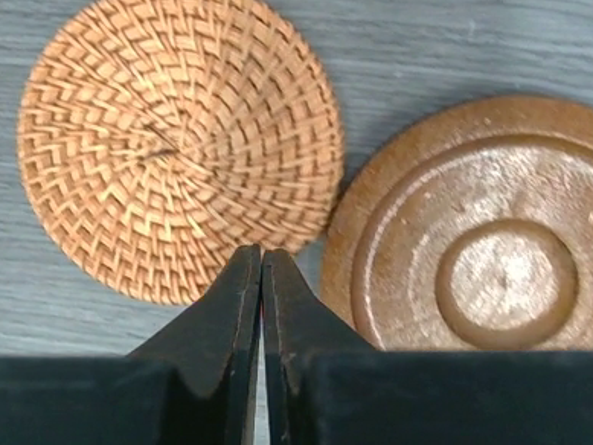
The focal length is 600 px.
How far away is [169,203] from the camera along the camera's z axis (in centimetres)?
17.9

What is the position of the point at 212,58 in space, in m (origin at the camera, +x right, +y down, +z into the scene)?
(-0.024, -0.047, 0.169)

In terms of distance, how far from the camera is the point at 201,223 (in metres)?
0.180

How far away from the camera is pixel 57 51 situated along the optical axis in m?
0.171

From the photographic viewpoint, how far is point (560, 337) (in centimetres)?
17.9

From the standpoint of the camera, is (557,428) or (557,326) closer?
(557,428)

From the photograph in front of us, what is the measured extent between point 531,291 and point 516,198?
0.028 m

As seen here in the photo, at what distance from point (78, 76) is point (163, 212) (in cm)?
4.8

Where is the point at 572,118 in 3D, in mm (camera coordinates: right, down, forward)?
(75, -29, 164)

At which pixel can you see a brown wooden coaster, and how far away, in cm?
(519,241), 17.6 cm

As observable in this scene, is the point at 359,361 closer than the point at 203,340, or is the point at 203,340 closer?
the point at 359,361

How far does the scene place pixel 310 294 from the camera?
0.354ft

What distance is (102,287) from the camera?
193 millimetres

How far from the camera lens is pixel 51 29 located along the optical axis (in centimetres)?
17.5

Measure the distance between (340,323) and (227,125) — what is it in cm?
9.4

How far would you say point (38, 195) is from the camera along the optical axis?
18.1 cm

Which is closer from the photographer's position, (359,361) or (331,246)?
(359,361)
